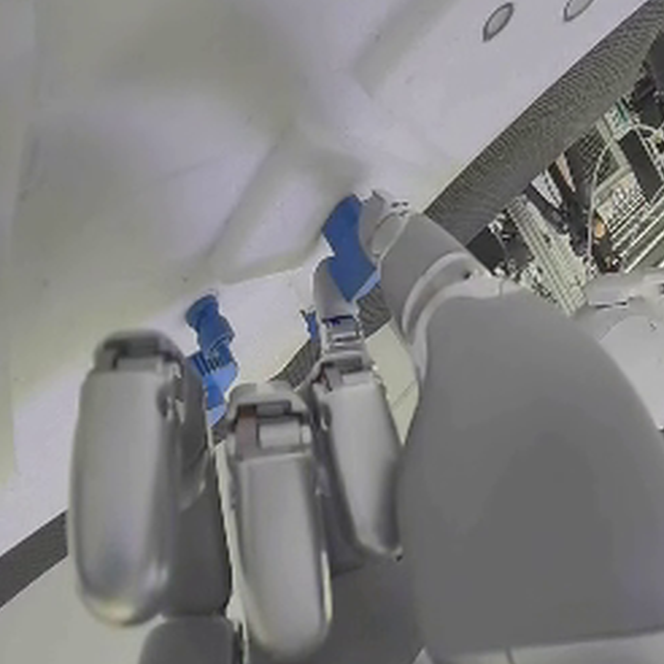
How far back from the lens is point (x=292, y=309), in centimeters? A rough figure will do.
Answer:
That's 23 cm.
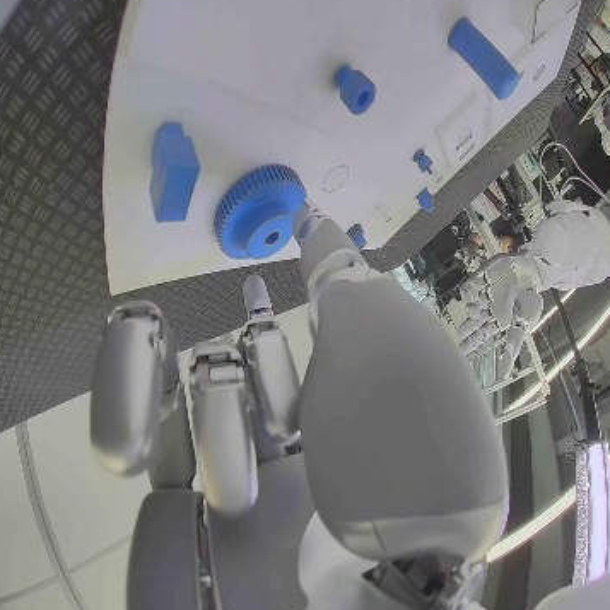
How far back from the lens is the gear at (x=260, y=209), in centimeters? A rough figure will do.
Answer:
That's 12 cm.
